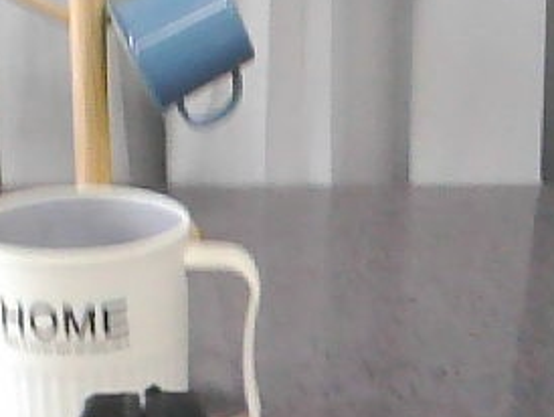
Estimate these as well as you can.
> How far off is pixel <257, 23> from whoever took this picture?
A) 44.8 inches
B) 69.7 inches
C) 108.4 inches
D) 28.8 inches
D)
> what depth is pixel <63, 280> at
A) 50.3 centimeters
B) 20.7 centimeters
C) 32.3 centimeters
C)
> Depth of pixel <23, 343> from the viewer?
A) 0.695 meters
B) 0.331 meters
B)
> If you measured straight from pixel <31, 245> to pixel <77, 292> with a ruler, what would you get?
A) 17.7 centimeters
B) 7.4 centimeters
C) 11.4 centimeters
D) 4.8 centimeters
B)
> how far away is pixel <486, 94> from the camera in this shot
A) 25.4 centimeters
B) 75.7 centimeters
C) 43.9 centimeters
B)
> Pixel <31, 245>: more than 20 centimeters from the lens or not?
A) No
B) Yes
B)
